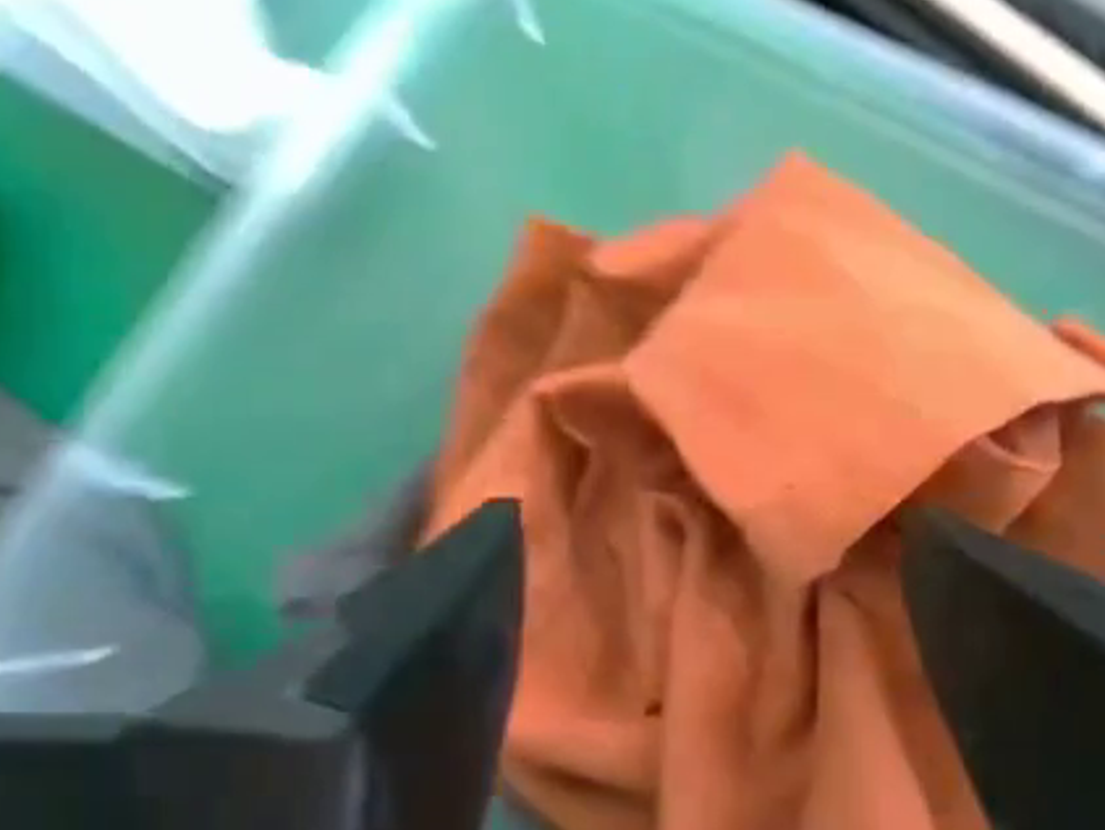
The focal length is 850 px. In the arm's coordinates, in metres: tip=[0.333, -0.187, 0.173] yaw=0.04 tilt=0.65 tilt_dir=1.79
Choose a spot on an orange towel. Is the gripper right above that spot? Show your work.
Orange towel: at (839, 477)
Where the gripper would land: (733, 566)
Error right in the image: about 0.017 m
Error up in the image: about 0.010 m
Image right, in the arm's axes = (cos(yaw), sin(yaw)) = (cos(0.04), sin(0.04)) = (0.999, 0.040)
Image up, in the arm's axes = (-sin(yaw), cos(yaw)) = (-0.040, 0.999)
Move = error right * image right + error up * image up = 0.017 * (0.999, 0.040) + 0.010 * (-0.040, 0.999) = (0.017, 0.011) m
Goal = tip + move = (0.333, -0.187) + (0.017, 0.011) = (0.350, -0.176) m
Length of the move = sqrt(0.017^2 + 0.011^2) = 0.02025 m
Lined up (within 0.02 m)? 0.02025 >= 0.02, so no
